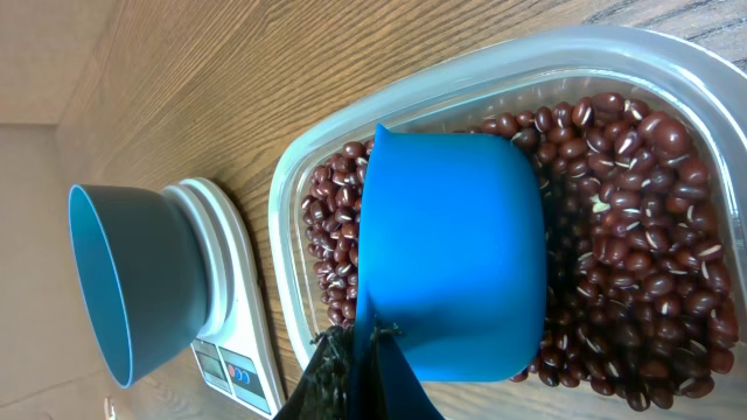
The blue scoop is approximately 0.05 m in width.
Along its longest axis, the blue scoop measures 0.07 m.
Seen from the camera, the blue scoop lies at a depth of 0.09 m.
